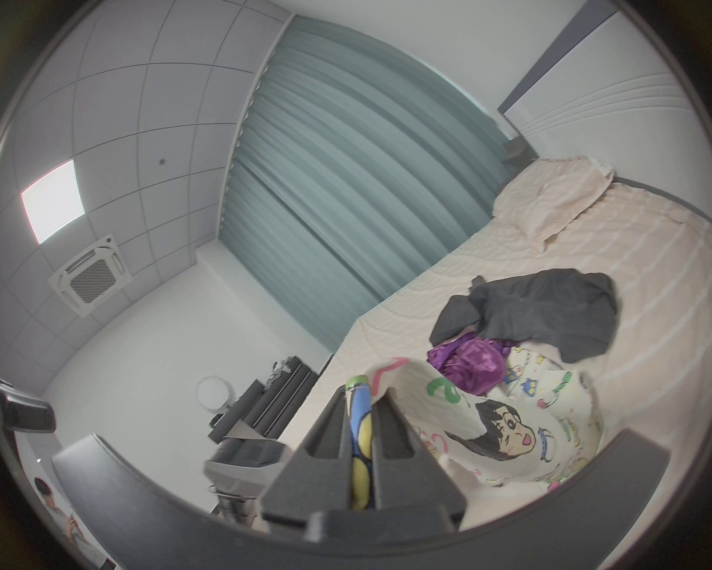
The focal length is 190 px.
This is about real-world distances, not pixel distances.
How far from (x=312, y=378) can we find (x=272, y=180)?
2.679 meters

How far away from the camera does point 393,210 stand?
59.88 inches

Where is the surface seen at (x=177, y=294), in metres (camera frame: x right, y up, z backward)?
(-2.883, -0.149, -2.421)

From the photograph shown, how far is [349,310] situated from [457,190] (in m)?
1.701

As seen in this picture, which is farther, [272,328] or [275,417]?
[272,328]

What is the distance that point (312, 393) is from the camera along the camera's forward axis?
127.8 centimetres

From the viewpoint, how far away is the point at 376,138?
1.263 m

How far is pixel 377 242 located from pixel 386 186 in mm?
499

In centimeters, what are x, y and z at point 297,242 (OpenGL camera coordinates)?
(-66.6, 48.5, -214.2)

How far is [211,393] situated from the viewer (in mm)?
2042

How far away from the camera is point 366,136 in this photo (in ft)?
4.203

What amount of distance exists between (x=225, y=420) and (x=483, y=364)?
8.926 ft

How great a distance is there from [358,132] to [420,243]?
3.445 ft

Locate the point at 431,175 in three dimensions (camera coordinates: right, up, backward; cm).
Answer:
(56.8, 81.4, -125.2)

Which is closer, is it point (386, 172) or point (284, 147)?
point (386, 172)

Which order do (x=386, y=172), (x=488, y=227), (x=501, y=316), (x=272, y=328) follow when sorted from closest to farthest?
(x=501, y=316), (x=488, y=227), (x=386, y=172), (x=272, y=328)

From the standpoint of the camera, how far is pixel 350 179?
5.006 feet

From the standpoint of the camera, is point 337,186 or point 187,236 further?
point 187,236

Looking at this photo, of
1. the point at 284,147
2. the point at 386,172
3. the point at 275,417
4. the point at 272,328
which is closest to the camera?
the point at 386,172

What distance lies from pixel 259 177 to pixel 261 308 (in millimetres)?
1876

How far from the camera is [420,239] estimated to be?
1546mm

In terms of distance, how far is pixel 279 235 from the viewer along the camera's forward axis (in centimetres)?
220.7

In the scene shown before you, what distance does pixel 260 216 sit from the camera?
2188 mm
